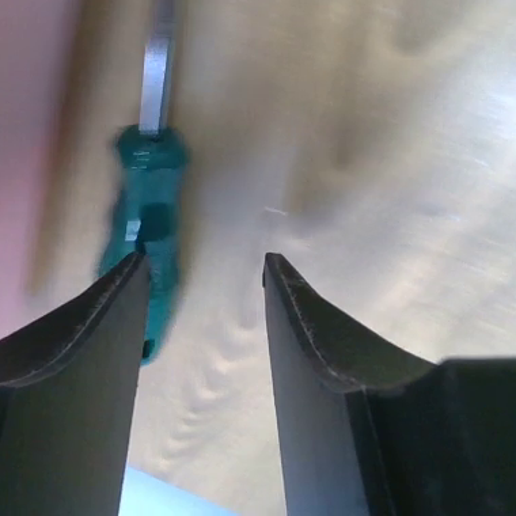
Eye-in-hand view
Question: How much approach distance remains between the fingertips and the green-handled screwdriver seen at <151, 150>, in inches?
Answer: roughly 1 in

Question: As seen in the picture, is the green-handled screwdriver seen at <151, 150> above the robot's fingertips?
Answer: yes

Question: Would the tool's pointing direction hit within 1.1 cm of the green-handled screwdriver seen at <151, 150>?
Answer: no

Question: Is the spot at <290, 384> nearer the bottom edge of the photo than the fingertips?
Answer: yes

